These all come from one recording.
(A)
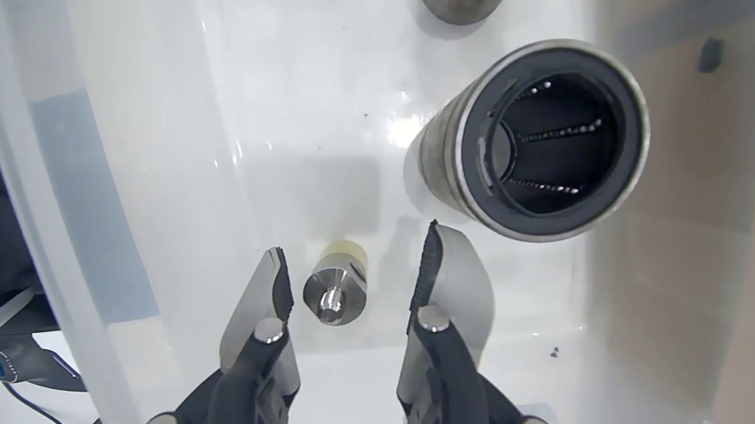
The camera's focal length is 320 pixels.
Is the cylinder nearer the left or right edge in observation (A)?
Right
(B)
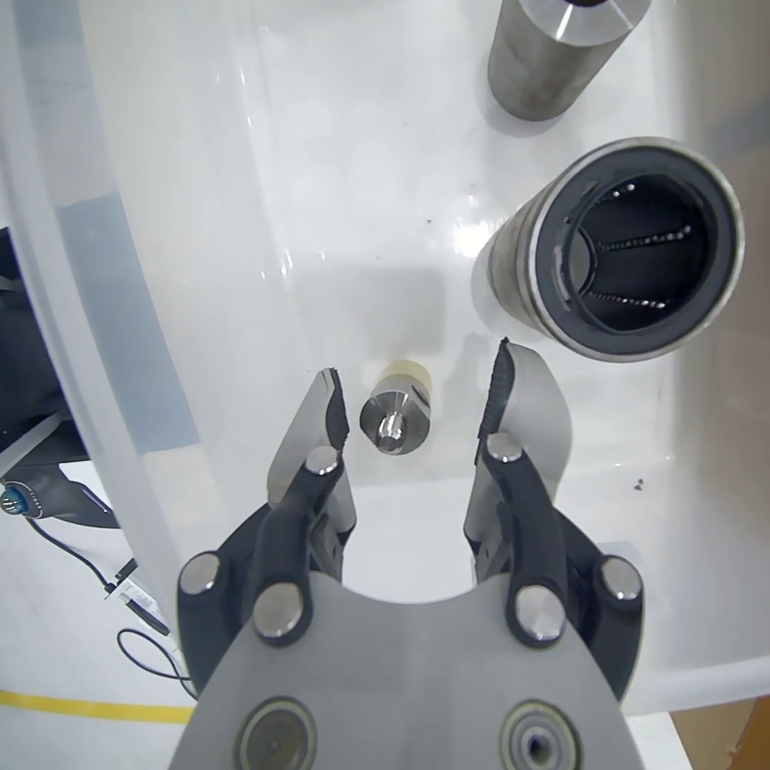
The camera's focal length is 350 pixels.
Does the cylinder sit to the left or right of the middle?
Right
